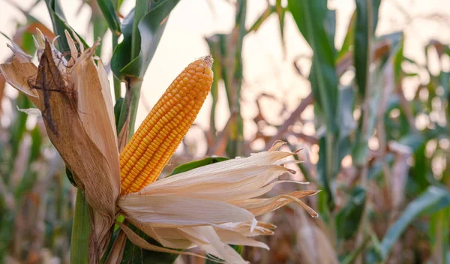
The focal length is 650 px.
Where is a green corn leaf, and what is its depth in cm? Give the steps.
Position in the image: (196, 164)
Endpoints: (169, 175), (227, 158)
Size in pixels = √((227 − 169)² + (175 − 158)²) = 60 px
Real size ≈ 7.0 cm
Depth = focal length × real size / size in pixels = 650 × 7.0 / 60 = 75.8 cm
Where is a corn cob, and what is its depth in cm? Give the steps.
Position in the image: (165, 126)
Endpoints: (121, 193), (210, 55)
Size in pixels = √((210 − 121)² + (193 − 55)²) = 164 px
Real size ≈ 16.6 cm
Depth = focal length × real size / size in pixels = 650 × 16.6 / 164 = 65.8 cm
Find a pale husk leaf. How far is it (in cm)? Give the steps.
Position in the image: (181, 210)
Endpoints: (118, 204), (253, 216)
Size in pixels = √((253 − 118)² + (216 − 204)²) = 136 px
Real size ≈ 13.6 cm
Depth = focal length × real size / size in pixels = 650 × 13.6 / 136 = 65.0 cm
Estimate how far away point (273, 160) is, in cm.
68.7
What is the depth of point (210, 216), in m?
0.64
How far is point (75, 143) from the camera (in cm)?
62.3
